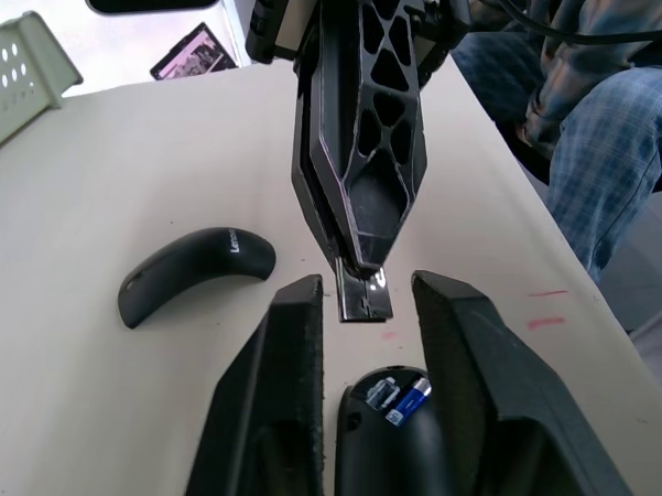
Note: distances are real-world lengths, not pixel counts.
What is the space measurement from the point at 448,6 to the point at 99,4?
0.104 meters

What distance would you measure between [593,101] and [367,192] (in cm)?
74.8

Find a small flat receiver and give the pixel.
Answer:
(362, 300)

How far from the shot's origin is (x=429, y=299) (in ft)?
0.288

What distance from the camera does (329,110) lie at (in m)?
0.106

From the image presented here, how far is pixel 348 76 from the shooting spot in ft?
0.357

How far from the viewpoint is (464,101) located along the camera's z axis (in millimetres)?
440

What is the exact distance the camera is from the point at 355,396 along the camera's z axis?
20.1 centimetres

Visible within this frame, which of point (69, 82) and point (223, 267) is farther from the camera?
point (69, 82)

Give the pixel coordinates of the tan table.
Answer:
[117, 189]

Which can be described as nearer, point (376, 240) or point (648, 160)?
point (376, 240)

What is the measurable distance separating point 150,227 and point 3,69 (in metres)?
0.375

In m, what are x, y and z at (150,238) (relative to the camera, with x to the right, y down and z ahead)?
(-0.148, -0.007, 0.355)

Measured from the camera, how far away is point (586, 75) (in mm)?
764

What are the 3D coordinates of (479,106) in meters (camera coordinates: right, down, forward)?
(0.148, -0.140, 0.428)

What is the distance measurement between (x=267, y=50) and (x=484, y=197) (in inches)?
9.09

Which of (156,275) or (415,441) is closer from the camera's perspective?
(415,441)

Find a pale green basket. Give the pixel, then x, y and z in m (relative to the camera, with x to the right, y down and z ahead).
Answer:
(13,78), at (-0.412, -0.220, 0.554)

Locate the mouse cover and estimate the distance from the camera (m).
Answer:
[196,270], 0.286 m

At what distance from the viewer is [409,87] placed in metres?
0.109

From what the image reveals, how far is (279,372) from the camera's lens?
0.218ft
